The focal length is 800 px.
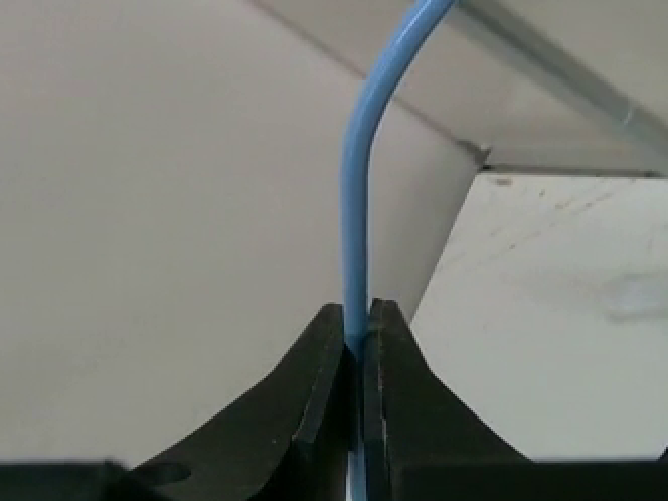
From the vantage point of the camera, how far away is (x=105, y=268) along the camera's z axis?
2.685ft

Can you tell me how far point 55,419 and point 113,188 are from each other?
0.236 m

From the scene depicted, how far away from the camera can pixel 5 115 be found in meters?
0.756

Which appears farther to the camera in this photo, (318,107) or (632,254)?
(318,107)

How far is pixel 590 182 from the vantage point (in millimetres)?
768

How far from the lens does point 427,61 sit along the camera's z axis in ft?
2.605

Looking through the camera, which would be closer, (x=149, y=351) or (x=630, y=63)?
(x=630, y=63)

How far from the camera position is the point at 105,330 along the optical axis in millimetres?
826

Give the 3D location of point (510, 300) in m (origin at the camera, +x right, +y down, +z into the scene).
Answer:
(0.176, 0.050, 0.789)

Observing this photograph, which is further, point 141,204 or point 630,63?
point 141,204

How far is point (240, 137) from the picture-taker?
0.866 m

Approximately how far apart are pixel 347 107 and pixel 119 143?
0.861 ft

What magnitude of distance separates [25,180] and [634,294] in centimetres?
56.5

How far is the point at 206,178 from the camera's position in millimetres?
854

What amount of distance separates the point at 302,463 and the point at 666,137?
0.376m

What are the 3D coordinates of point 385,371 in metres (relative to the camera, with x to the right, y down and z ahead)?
(0.007, 0.016, 0.107)

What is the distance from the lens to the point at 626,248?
2.267 ft
